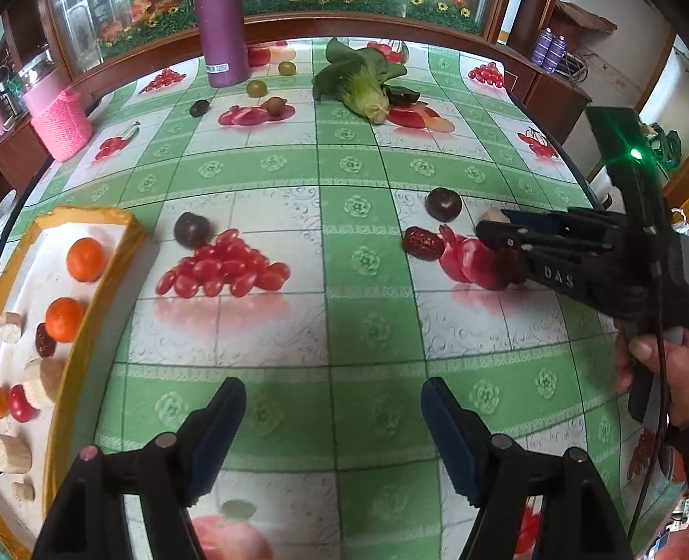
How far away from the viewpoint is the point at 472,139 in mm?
296

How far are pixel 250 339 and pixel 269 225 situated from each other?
0.278 feet

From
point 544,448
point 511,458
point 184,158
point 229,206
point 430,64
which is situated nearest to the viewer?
point 511,458

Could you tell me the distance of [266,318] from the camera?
171mm

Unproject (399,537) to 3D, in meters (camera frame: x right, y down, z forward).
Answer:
(0.033, 0.143, 0.113)

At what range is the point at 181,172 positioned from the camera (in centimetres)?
23.0

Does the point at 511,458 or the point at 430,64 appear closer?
the point at 511,458

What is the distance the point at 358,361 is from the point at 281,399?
1.94 inches

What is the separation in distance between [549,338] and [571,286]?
0.088m

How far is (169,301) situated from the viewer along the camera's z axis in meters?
0.170

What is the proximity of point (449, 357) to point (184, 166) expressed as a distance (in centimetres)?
27.6

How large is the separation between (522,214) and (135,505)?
34.4cm

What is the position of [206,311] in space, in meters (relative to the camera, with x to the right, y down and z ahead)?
(-0.087, 0.019, 0.169)

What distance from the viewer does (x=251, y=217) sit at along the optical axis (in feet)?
0.678

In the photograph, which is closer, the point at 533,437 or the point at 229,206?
the point at 533,437

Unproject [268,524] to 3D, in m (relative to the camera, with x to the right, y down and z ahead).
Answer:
(-0.040, 0.131, 0.113)

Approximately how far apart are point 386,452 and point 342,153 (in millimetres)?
240

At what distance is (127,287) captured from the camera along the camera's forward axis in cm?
15.5

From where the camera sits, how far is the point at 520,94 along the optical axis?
0.931m

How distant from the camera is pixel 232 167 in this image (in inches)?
9.19

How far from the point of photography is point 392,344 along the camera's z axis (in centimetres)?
17.1

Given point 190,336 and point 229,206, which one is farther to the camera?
point 229,206

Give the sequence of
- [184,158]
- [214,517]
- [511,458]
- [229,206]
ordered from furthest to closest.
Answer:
1. [184,158]
2. [229,206]
3. [214,517]
4. [511,458]
